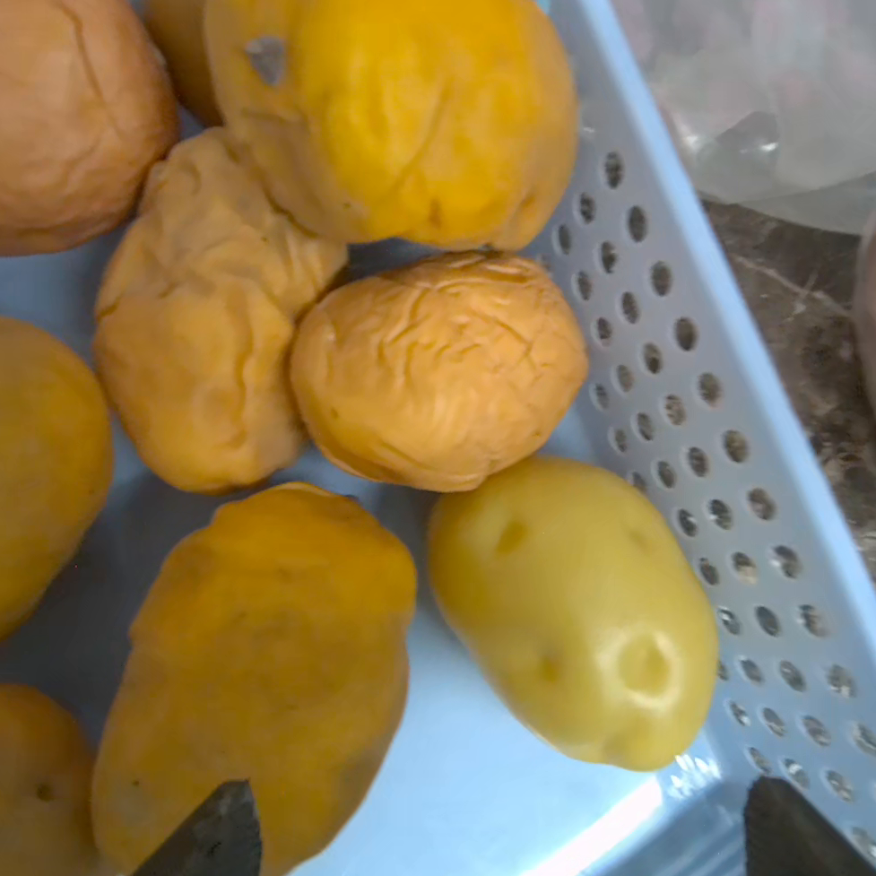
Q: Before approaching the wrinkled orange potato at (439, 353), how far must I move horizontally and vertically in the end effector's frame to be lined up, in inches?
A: Left: 0.5 inches, up: 1.9 inches.
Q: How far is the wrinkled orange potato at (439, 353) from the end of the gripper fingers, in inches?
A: 3.4 inches.
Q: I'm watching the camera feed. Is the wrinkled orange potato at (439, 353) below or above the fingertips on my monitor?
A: Above.
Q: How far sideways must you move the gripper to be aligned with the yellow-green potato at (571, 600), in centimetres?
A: Right: 1.7 centimetres.
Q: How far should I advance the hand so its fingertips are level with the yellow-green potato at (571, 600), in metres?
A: 0.058 metres.
